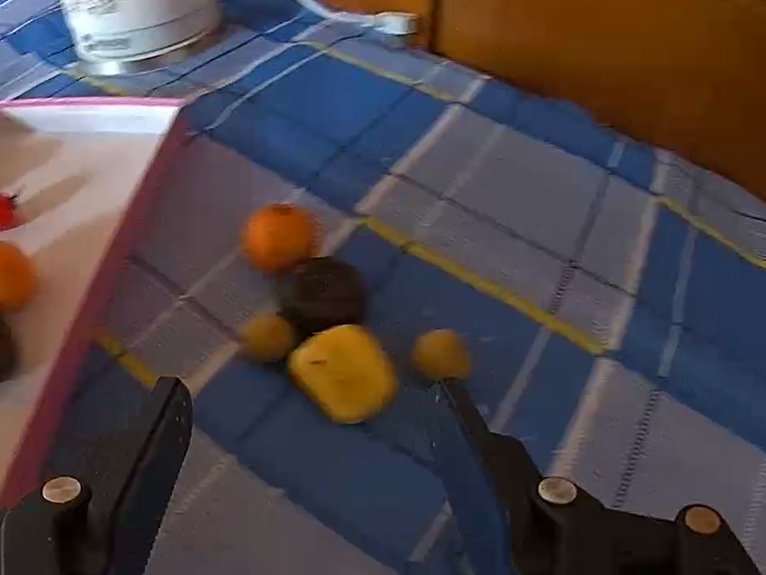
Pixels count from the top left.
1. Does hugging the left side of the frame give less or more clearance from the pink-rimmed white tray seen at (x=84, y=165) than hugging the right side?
Less
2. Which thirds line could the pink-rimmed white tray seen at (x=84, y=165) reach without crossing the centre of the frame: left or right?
Left
